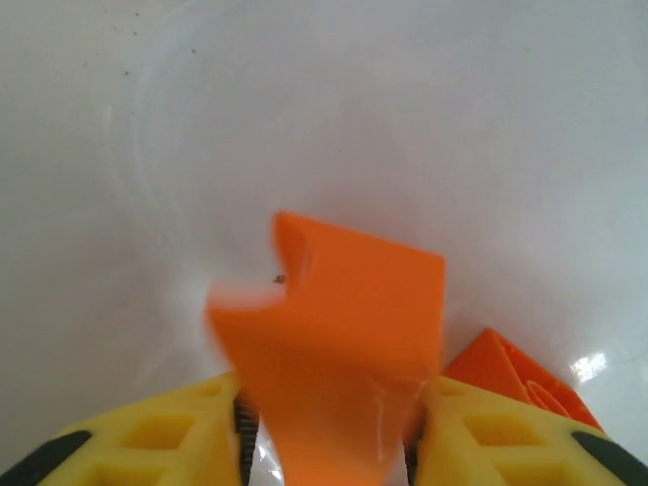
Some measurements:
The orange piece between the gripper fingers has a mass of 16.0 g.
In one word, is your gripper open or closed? Closed
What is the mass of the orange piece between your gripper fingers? 16.0 g
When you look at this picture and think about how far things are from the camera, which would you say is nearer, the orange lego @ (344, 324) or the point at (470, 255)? orange lego @ (344, 324)
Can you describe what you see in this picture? Two yellow gripper fingers with dark pads hold a blurry orange piece above a shiny white surface, with another orange piece lying at the lower right.
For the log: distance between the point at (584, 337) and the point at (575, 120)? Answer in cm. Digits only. 5.5
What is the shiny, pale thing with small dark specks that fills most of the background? It is a smooth white surface, like the inside of a tray or bowl.
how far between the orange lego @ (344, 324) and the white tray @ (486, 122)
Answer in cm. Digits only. 5.9
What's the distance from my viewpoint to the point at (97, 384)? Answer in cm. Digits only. 12.7
